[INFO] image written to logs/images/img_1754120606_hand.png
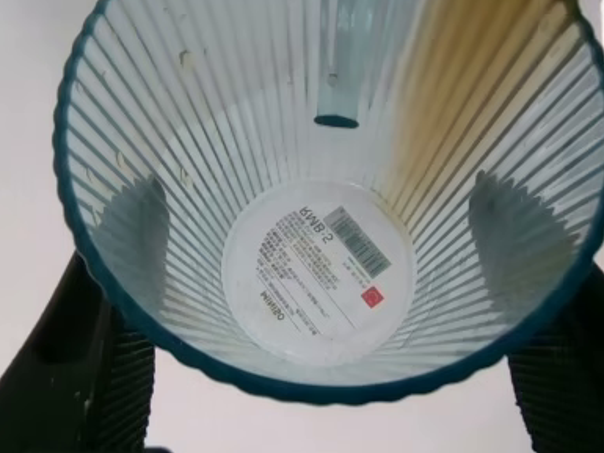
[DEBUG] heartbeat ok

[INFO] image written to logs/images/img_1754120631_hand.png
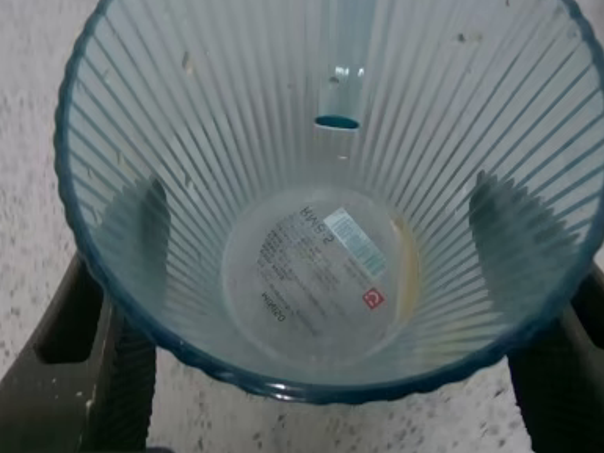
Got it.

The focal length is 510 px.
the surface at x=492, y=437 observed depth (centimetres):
21.2
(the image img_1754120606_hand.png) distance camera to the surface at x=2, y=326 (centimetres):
35.6
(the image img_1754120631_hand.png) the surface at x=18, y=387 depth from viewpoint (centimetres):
7.1
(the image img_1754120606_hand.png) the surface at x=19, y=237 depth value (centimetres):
33.5
